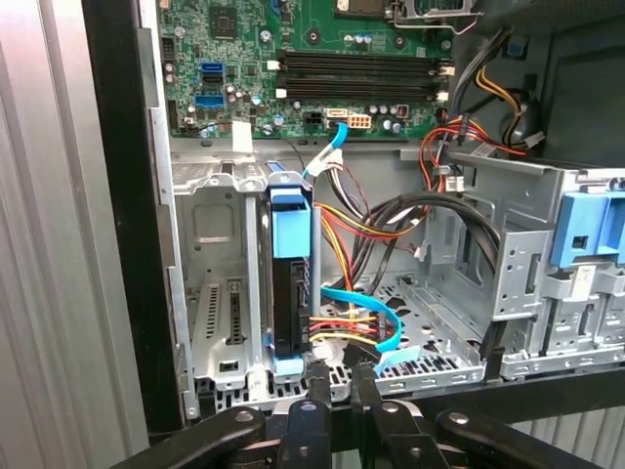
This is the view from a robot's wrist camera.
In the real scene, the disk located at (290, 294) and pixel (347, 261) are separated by 9.8cm, point to point.
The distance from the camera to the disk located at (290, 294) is 23.0cm.
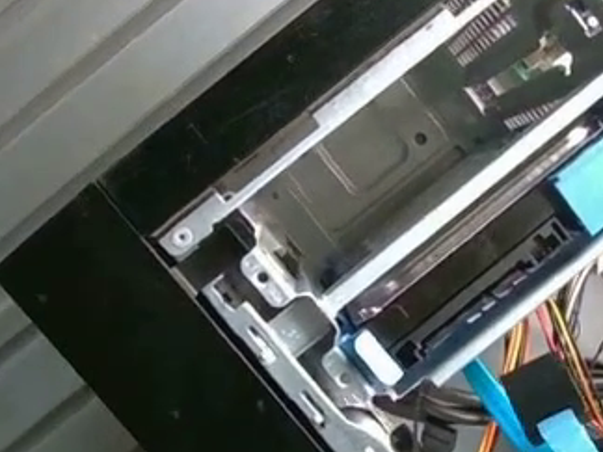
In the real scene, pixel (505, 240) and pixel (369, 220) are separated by 15.2cm, point to point.
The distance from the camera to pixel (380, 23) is 18.5cm.
